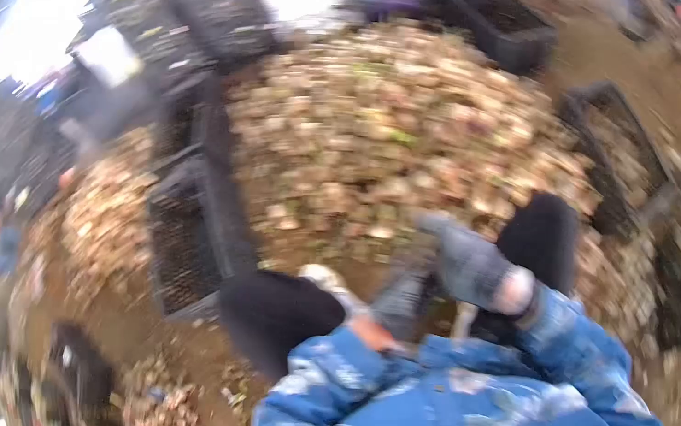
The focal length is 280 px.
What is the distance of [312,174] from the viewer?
2.824 feet

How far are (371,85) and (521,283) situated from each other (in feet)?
2.003

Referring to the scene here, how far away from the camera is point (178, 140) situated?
3.407ft

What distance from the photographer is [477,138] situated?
2.125 feet

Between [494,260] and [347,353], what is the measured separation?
193 mm

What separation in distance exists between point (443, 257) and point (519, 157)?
1.708 ft

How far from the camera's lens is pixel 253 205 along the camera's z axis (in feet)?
3.076

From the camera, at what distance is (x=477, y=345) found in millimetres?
399

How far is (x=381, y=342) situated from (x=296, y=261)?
2.055ft

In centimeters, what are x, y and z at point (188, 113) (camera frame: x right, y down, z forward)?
(-66.6, -41.8, 104.5)

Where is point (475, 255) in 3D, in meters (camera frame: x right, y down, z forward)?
(0.146, 0.049, 0.281)

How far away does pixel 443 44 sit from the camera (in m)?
0.774

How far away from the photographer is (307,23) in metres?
1.129

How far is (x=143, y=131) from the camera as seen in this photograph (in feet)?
3.457

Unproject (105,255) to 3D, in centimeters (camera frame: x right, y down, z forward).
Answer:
(-115.8, 24.7, 103.1)

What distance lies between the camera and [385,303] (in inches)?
11.72

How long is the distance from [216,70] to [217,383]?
1.232 metres
